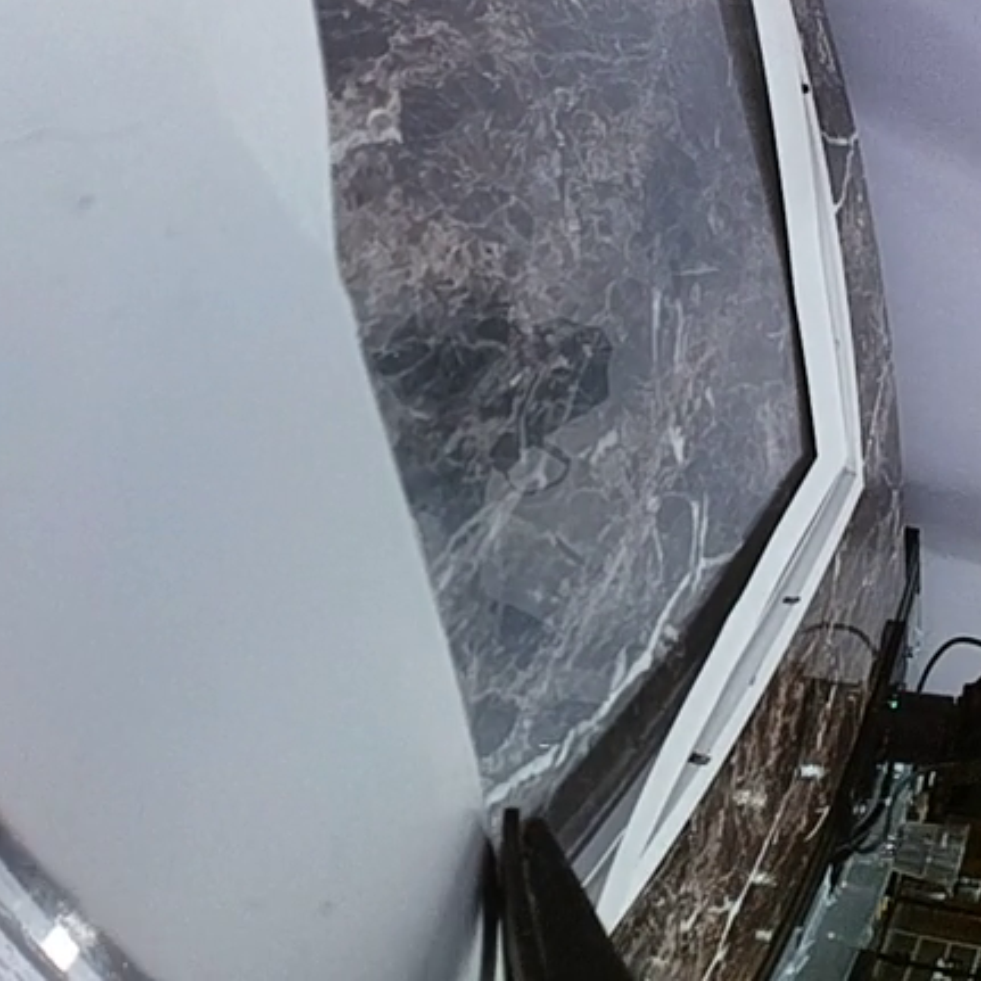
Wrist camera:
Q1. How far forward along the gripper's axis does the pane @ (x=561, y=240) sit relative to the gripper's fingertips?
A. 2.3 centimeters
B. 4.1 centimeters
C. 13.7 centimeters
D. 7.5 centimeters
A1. C

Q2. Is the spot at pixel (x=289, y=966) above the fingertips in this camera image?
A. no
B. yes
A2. A

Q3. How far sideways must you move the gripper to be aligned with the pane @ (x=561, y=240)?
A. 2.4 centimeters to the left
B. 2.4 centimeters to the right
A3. B

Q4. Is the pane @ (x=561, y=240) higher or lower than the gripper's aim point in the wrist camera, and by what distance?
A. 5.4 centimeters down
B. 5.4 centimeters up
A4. B

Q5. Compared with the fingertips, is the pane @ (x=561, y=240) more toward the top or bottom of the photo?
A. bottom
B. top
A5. B

